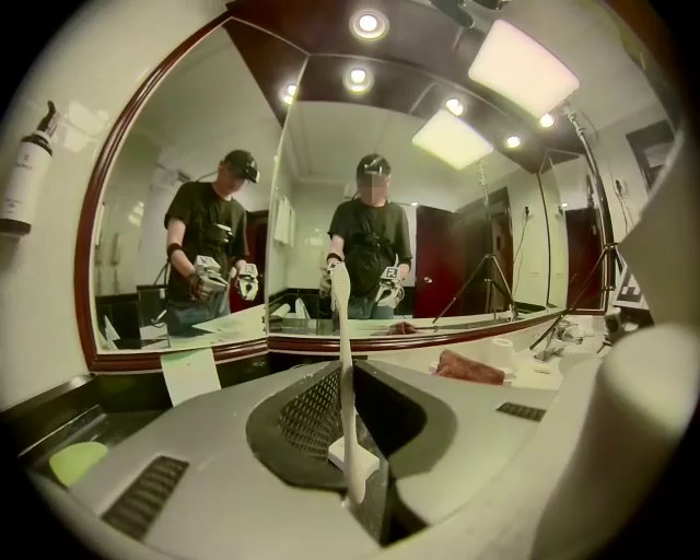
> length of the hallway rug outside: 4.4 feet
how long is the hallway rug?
the hallway rug is 4.4 feet long.
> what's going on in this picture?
a wrist or gripper camera shows a pale toothbrush-like stick held up in front of a bathroom counter, with a person in dark clothes reflected in the wood-framed mirrors.
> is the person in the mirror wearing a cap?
yes, they have a dark cap on.
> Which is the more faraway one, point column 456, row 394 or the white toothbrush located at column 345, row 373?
white toothbrush located at column 345, row 373
